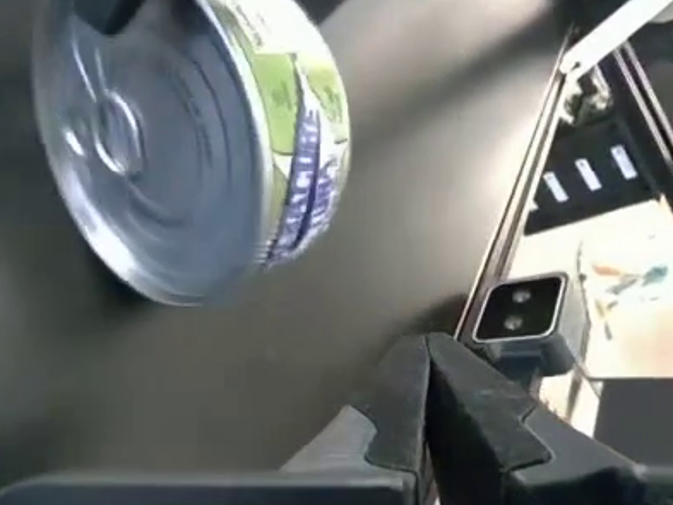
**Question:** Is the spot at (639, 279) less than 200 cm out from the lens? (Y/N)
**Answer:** N

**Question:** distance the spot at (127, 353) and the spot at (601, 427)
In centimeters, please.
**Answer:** That's roughly 234.2 cm.

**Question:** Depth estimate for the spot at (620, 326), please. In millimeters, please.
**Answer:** Looks like 2667 mm.

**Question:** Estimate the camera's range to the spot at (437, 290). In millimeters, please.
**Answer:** Maybe 279 mm.

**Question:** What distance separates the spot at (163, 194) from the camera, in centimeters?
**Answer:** That's 13.7 cm.

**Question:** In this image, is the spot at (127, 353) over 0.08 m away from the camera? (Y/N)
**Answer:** Y

